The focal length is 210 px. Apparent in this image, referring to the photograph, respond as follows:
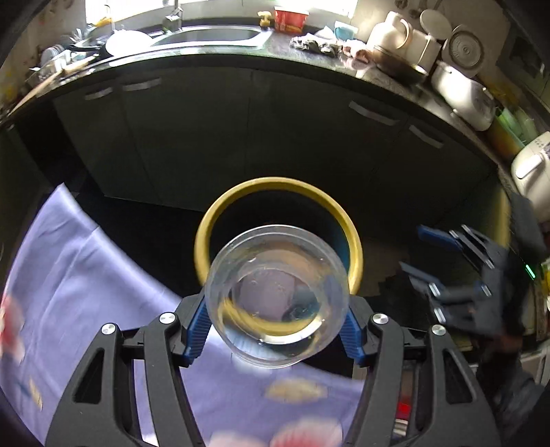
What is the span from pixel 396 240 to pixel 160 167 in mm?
1173

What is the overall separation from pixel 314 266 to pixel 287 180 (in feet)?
0.88

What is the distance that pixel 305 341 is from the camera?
7.6cm

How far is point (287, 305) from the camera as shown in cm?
7.9

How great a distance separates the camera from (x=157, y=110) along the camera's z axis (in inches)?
18.49

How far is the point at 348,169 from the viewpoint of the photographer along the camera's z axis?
62.0 cm

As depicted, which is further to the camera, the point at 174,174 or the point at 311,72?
the point at 174,174

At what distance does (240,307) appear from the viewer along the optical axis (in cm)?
7.9

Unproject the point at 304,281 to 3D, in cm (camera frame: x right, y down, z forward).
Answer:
(1.2, 2.1, 7.9)

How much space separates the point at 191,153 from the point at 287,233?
651mm

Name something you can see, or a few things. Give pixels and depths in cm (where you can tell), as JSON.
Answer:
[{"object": "yellow-rimmed trash bin", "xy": [220, 220], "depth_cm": 29.9}, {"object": "clear plastic bowl", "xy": [277, 295]}]

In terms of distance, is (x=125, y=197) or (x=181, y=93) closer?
(x=181, y=93)

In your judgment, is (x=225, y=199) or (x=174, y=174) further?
(x=174, y=174)

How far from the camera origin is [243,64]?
1.188 feet

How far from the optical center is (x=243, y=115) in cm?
48.9

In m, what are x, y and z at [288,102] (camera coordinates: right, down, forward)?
(0.038, -0.293, 0.447)

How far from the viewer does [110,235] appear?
2.842ft

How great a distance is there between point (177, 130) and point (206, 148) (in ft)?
0.36
